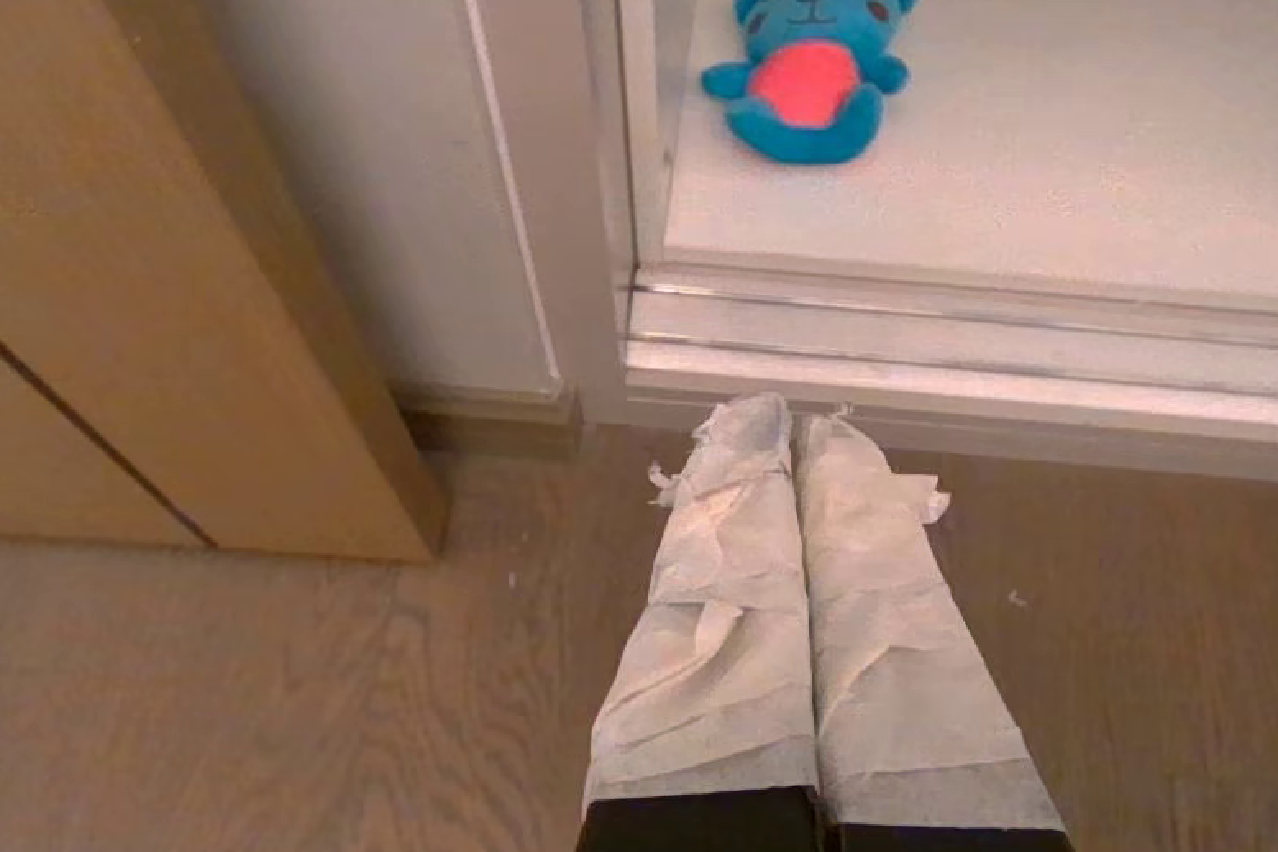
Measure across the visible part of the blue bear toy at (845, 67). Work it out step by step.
Real span: about 11.8 cm
Opposite edges: (748, 50), (906, 79)
Span in the image = sqrt((906 - 748)^2 + (79 - 50)^2) = 161 px
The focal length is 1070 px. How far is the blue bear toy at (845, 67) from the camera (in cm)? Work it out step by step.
Distance = focal length * real span / span in the image = 1070 * 11.8 / 161 = 78.4 cm
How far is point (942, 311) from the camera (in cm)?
74.9
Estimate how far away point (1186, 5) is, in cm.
85.9
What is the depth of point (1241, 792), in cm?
68.0
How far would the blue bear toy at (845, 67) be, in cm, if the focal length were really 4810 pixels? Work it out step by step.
Distance = focal length * real span / span in the image = 4810 * 11.8 / 161 = 352.5 cm
